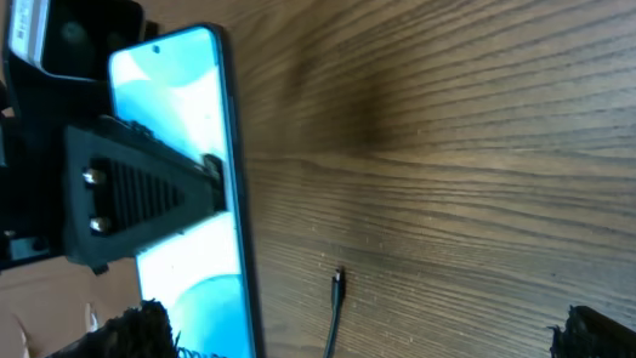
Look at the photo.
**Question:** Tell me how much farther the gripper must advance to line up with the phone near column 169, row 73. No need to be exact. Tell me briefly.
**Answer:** Close to 93 millimetres.

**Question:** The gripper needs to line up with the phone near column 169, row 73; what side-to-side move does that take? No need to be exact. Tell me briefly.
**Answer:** That's 86 millimetres left.

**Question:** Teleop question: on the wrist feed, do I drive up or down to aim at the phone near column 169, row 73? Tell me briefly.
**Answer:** Needs to go up.

